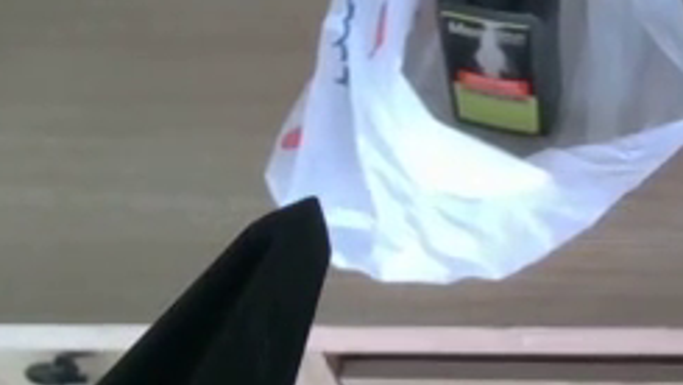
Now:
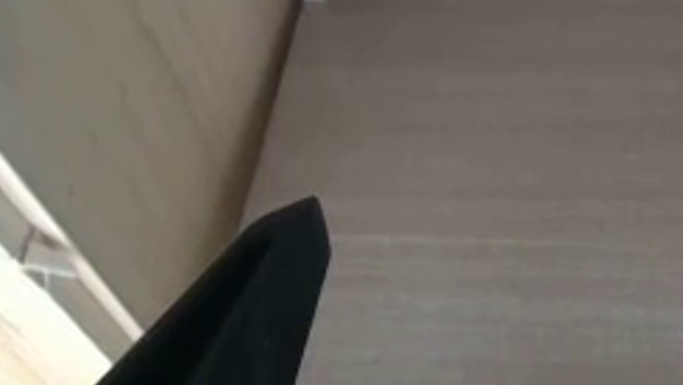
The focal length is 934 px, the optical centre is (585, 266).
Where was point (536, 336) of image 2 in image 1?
[62, 220]
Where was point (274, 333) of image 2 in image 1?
on the gripper
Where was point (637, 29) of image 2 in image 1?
out of view
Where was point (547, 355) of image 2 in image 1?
[67, 237]
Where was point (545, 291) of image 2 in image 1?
[83, 183]
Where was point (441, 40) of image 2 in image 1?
out of view
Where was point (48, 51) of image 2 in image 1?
out of view
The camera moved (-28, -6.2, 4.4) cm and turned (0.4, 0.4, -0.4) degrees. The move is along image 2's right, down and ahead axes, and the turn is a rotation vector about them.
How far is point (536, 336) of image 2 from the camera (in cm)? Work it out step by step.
Match in image 1: (62, 220)
Lens distortion: small
Corrected for the turn = (62, 220) rotated by (-0.4, -0.4, 0.4) degrees = (54, 223)
Parallax in x = 54 - 536 = -482 px
Pixels from centre = 54 - 585 = -531 px
Depth = (focal length · move right - pixels from centre · move ahead) / parallax = (934 · (-28) - (-531) · 4.4) / (-482) = (-26152 - (-2336.4)) / (-482) = -23815.6 / (-482) = 49.4 cm
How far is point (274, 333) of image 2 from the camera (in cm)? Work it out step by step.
Match in image 1: it moves with the camera, so can't triangulate
Depth by eye ≈ 11.0 cm
